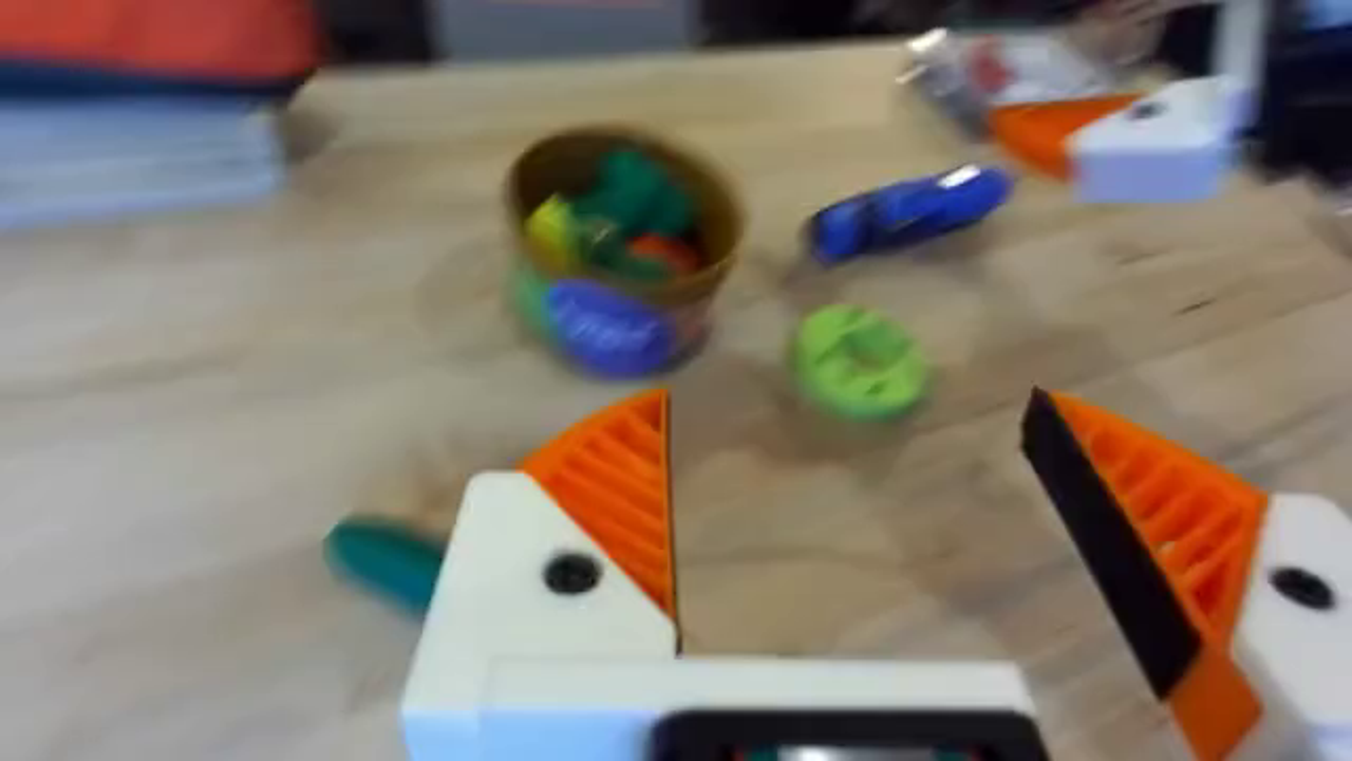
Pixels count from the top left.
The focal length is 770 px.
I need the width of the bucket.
11.8 centimeters
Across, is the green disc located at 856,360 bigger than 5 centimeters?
Yes
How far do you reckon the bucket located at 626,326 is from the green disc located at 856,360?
18.5 centimeters
